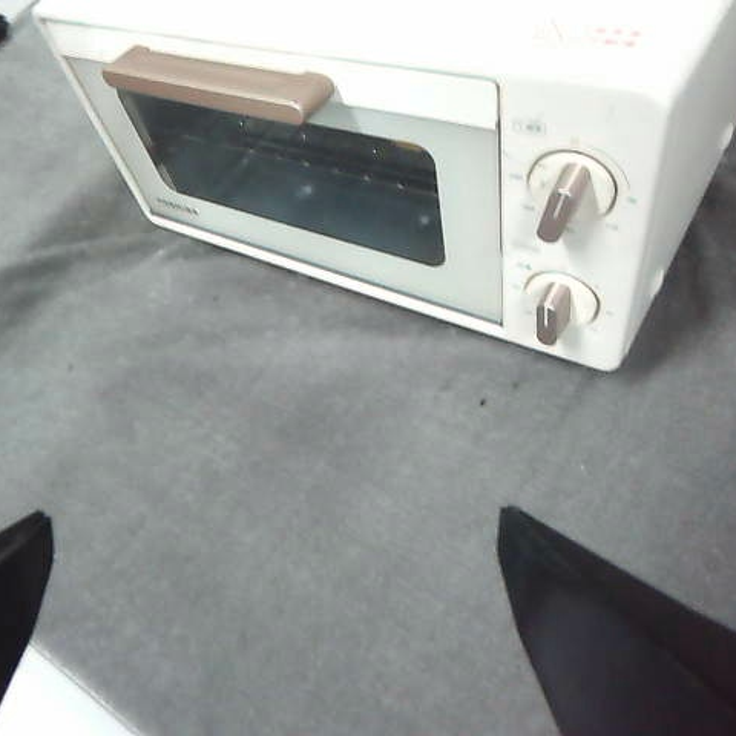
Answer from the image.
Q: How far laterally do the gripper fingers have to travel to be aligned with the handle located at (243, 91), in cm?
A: Lining my fingers up with the handle located at (243, 91) takes a sideways move of 1.6 centimeters to the left.
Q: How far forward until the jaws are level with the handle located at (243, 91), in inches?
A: The forward distance from the fingertips along the gripper's axis to the handle located at (243, 91) is 10.1 inches.
